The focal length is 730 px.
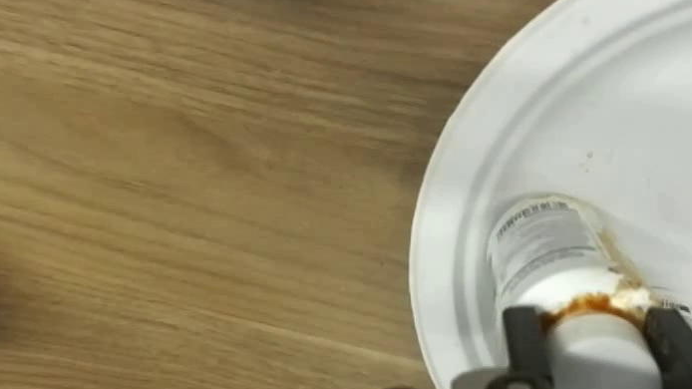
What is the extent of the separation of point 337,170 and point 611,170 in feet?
0.30

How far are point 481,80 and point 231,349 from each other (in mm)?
153

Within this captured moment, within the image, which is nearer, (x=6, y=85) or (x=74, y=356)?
(x=6, y=85)

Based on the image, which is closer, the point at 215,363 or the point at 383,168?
the point at 383,168

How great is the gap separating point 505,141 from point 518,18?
0.04m

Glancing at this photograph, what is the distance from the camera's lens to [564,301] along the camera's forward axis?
0.526ft

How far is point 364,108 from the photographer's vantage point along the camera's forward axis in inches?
9.59

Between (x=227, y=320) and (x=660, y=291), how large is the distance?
16.3 cm

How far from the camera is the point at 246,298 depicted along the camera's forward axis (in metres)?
0.28

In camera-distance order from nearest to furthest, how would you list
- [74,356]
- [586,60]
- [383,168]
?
[586,60] < [383,168] < [74,356]

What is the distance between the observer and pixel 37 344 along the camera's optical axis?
326mm

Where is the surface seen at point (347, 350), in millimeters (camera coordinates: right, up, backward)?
(1, -60, -281)

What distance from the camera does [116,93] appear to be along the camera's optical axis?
0.27 meters

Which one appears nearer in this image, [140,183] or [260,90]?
[260,90]

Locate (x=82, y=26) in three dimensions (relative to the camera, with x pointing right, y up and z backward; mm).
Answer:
(-85, 55, -265)

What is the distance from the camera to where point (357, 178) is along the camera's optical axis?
25.3 cm

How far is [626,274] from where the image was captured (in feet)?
0.54

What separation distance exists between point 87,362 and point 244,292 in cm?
8.5

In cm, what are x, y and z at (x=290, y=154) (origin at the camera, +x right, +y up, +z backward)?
(-1.8, 1.3, -25.8)

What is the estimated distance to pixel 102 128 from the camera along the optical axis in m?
0.28

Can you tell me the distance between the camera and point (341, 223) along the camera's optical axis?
261 millimetres

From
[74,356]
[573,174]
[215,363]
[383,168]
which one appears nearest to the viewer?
[573,174]

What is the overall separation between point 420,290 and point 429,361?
28 millimetres
